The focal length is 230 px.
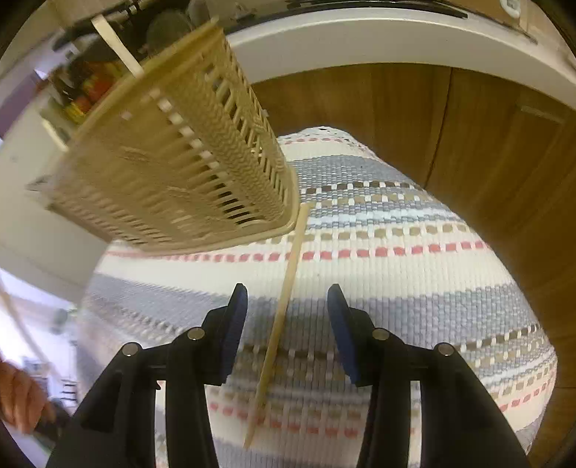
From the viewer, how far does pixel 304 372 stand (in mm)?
125

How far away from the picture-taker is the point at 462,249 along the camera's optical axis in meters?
0.12

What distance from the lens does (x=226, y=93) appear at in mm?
82

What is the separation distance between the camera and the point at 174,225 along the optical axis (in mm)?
151

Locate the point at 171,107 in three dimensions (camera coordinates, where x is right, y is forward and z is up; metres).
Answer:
(-0.044, 0.068, 0.048)

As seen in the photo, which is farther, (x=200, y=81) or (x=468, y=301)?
(x=468, y=301)

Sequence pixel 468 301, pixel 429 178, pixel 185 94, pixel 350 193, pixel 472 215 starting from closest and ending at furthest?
1. pixel 185 94
2. pixel 468 301
3. pixel 350 193
4. pixel 429 178
5. pixel 472 215

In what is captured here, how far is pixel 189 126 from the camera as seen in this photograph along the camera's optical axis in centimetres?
7.9

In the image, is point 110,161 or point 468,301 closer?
point 110,161

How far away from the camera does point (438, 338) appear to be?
0.348ft

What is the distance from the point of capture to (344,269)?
0.14 meters

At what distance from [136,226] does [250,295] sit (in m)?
0.10

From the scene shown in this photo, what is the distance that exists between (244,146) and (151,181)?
55 mm

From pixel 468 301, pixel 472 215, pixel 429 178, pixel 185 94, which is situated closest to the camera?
pixel 185 94

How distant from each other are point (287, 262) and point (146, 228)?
11.3cm

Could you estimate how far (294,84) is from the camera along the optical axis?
0.21m

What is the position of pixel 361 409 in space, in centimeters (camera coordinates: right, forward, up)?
(4.5, 10.3, -10.8)

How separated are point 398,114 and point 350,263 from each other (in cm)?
21.5

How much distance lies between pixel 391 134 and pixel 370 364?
0.29 metres

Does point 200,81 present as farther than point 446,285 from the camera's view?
No

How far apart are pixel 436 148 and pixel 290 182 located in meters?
0.26

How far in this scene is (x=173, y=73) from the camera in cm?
5.6

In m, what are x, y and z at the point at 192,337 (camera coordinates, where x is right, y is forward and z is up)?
(-0.036, 0.074, -0.039)
